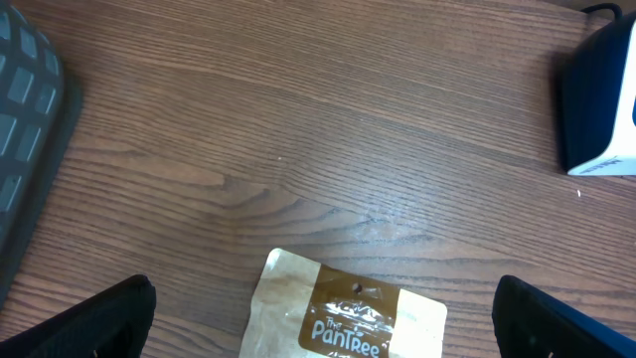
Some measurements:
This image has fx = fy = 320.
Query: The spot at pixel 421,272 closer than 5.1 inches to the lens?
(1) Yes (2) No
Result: 2
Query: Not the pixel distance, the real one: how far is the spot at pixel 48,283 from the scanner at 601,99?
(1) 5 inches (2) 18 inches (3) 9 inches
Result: 2
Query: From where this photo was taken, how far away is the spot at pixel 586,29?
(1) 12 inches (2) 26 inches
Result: 1
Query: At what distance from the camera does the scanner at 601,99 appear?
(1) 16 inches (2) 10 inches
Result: 2
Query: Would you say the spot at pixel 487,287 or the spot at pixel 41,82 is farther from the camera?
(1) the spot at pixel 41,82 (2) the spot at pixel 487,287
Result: 2
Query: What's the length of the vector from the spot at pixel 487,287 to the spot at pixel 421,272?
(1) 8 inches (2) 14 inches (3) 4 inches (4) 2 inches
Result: 4
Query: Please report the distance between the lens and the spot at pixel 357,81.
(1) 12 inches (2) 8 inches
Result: 1
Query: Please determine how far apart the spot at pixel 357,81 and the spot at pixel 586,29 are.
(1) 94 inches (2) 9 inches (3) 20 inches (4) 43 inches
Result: 2
